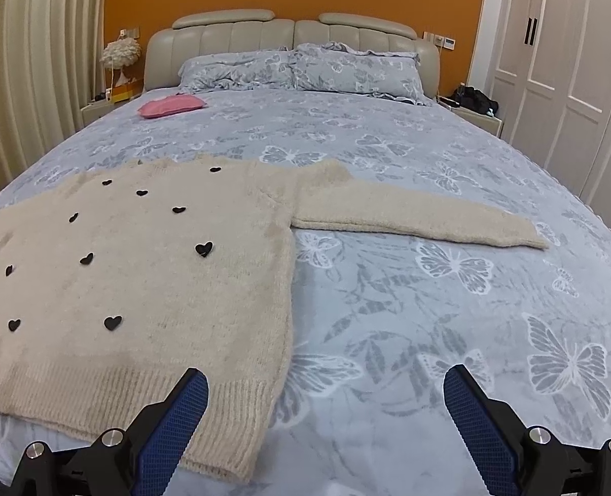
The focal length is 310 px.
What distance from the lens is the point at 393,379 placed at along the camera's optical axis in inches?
9.18

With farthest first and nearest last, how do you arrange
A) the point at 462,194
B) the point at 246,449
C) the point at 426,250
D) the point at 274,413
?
the point at 462,194
the point at 426,250
the point at 274,413
the point at 246,449

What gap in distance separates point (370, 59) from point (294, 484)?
171.9 cm

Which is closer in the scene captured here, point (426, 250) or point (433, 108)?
point (426, 250)

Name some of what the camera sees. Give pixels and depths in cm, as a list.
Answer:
- sleeve (420, 220): 42.4 cm

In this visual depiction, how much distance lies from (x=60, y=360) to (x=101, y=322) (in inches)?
2.39

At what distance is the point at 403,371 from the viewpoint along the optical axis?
23.9cm

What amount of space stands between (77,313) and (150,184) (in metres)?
0.30

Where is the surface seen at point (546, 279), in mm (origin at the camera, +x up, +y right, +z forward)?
(-34, 341, 350)

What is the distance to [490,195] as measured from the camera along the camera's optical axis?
0.55 m

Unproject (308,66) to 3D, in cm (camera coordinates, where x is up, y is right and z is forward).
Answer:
(88.8, 0.1, 134.4)

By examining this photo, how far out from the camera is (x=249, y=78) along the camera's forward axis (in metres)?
1.36

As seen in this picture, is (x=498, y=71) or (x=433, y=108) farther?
(x=498, y=71)

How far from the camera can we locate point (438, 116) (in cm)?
119.3

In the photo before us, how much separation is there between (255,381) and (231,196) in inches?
12.31

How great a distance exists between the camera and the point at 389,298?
1.012 ft

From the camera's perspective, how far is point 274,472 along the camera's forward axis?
170mm

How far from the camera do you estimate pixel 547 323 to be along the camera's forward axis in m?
0.28
